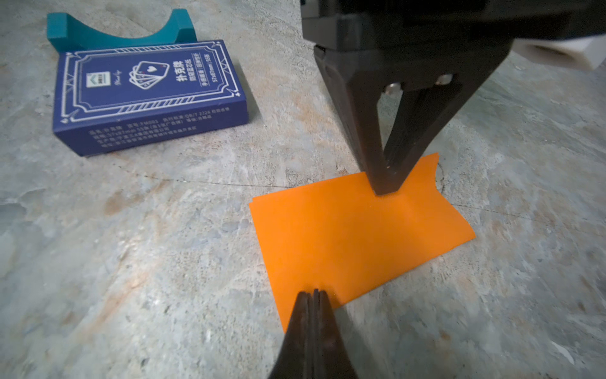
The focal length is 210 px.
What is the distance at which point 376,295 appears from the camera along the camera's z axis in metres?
0.105

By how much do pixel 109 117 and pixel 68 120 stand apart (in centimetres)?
1.6

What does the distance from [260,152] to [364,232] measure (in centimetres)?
7.8

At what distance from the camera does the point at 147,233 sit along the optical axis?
0.338 feet

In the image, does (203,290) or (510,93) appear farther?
(510,93)

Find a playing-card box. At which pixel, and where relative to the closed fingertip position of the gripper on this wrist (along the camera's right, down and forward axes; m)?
[147, 88], offset (-0.091, -0.102, 0.023)

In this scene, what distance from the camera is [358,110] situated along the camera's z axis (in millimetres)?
82

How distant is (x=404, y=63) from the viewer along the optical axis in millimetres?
71

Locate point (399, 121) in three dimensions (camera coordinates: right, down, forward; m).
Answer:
(0.048, -0.032, 0.113)

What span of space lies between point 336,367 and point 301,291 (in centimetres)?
3.5

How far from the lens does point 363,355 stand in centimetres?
9.3

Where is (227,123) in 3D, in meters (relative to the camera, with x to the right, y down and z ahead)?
(-0.052, -0.038, 0.136)

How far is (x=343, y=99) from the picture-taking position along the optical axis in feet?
0.280

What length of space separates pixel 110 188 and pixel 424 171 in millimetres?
187

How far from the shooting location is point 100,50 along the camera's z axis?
12.6 cm

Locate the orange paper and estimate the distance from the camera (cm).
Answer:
[354,237], 11.6 cm

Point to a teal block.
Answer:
[129,43]

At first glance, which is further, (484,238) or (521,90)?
(521,90)

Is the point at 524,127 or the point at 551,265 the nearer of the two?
the point at 551,265

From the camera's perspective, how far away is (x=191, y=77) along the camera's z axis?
0.419 feet
